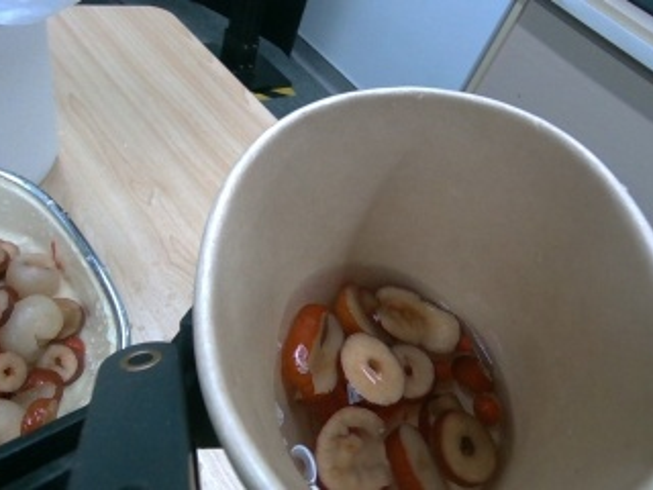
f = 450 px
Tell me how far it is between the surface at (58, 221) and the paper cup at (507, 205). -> Around 18.9 cm.
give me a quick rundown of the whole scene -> A large paper cup with sliced red fruit in clear liquid takes up much of the view, with dark gripper parts next to it. On the left, a container of similar slices and pale round pieces sits on a light wood table, with a translucent white container behind it. The background has pale panels and a dark stand on the floor.
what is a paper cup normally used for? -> Holding drinks or soup
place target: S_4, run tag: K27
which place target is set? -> S_4
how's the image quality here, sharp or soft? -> It's a bit soft and grainy, but the main objects are still easy to make out.
